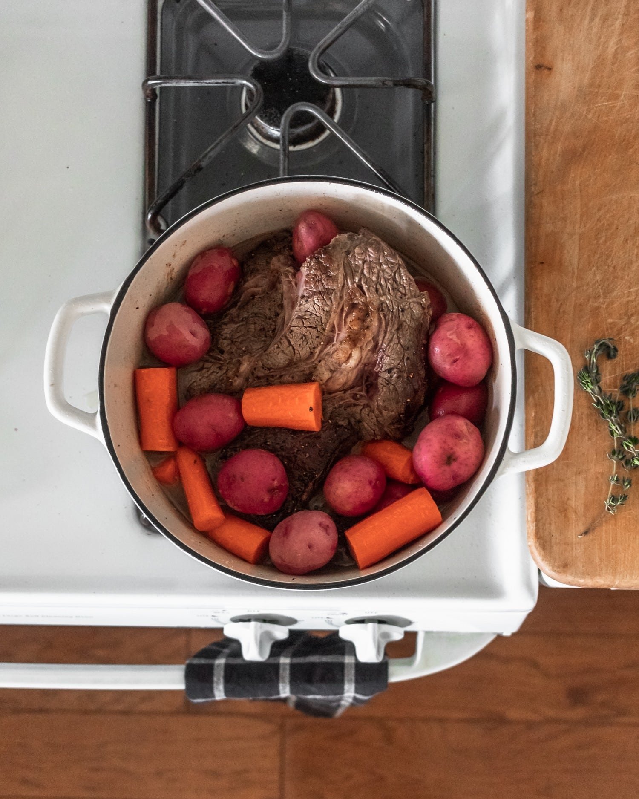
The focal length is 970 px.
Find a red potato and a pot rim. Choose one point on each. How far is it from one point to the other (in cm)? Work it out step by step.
Red potato: pixel (460, 350), depth: about 64.4 cm
Pot rim: pixel (168, 236), depth: about 62.5 cm
Gap across the image: about 20.4 cm
Depth gap = 64.4 - 62.5 = 1.9 cm
Distance = sqrt(gap across the image^2 + depth gap^2) = sqrt(20.4^2 + 1.9^2) = 20.5 cm
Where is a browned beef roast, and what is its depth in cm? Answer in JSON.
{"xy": [322, 344], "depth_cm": 68.2}
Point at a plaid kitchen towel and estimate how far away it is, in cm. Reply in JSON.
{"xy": [287, 674], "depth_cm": 75.1}
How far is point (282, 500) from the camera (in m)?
0.656
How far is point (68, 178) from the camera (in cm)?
70.4
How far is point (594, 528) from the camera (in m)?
0.645
